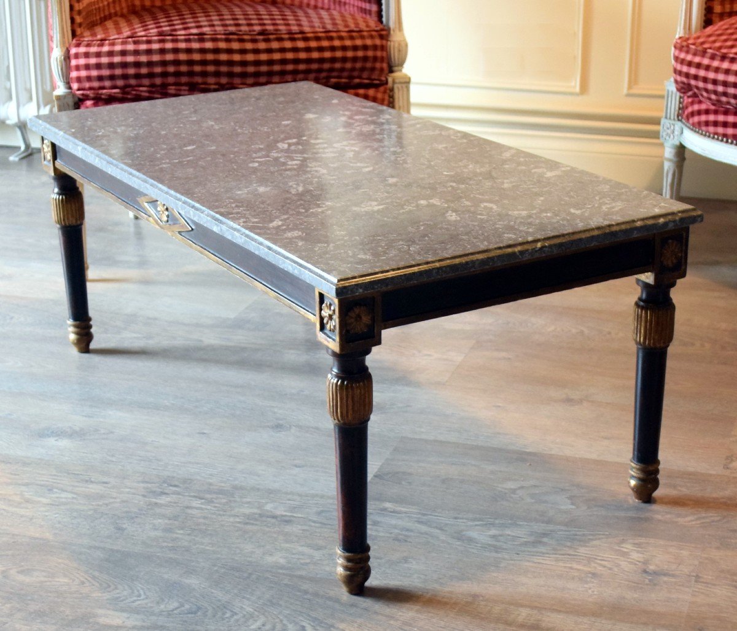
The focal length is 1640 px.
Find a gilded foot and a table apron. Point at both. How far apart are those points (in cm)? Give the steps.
Gilded foot: at (353, 570), depth ≈ 247.0 cm
Table apron: at (516, 281), depth ≈ 238.5 cm
Gap across the image ≈ 49.6 cm
Depth gap = 247.0 - 238.5 = 8.5 cm
Straight-line distance = √(gap across the image² + depth gap²) = √(49.6² + 8.5²) = 50.3 cm
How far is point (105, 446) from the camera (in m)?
2.93
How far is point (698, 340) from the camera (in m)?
3.35
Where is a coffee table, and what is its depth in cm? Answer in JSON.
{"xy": [369, 232], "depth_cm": 240.4}
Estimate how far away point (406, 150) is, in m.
2.83
